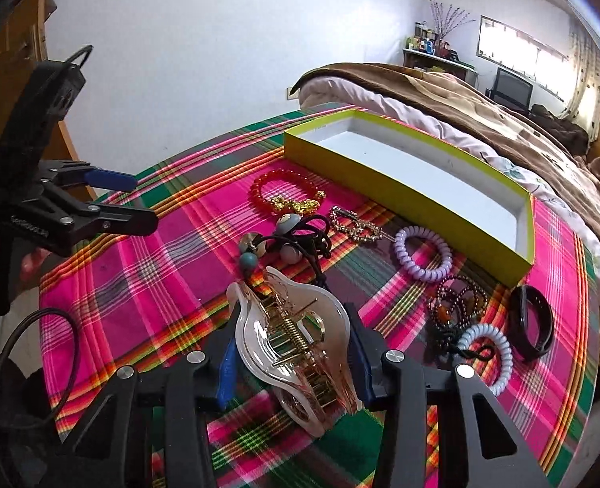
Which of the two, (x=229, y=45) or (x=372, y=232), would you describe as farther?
(x=229, y=45)

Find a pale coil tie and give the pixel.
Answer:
[489, 351]

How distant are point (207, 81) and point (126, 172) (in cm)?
65.5

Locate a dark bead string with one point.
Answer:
[458, 304]

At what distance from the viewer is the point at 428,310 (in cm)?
14.5

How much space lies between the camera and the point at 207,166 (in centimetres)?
27.1

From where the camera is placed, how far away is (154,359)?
120mm

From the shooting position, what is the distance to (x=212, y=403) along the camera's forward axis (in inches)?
2.32

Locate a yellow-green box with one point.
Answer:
(406, 188)

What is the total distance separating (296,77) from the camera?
4.485 ft

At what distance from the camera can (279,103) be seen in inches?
56.33

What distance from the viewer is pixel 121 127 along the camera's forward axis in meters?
0.880

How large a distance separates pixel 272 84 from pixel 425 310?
1.585 meters

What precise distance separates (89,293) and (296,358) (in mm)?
184

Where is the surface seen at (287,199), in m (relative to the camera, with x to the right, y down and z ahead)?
(-0.011, -0.041, 0.223)

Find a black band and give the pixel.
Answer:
[531, 324]

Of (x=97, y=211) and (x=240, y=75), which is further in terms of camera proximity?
(x=240, y=75)

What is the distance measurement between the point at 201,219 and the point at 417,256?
0.186 meters

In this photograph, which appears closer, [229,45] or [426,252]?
[426,252]

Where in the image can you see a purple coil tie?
[424,256]

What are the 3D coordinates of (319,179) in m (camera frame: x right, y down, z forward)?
(0.020, -0.066, 0.246)

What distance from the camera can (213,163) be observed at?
0.274 m
